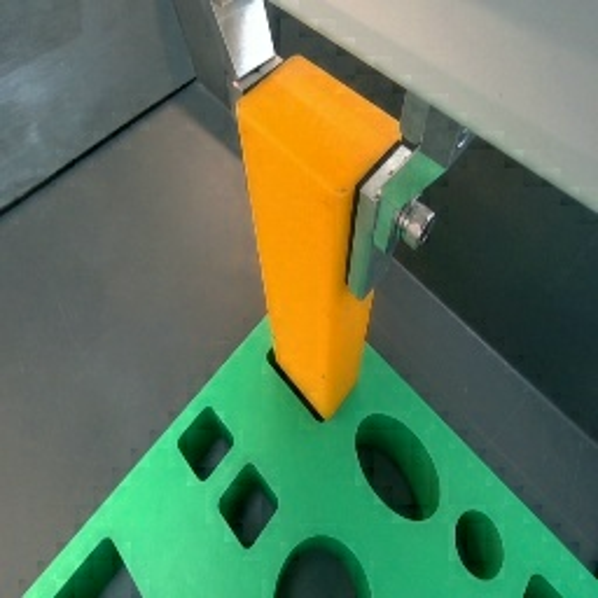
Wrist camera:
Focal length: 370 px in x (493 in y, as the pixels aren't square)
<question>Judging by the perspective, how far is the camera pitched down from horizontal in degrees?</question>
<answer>57 degrees</answer>
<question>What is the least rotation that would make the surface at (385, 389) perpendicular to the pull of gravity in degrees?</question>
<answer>1 degree</answer>
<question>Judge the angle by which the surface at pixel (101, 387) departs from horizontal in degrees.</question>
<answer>0 degrees</answer>
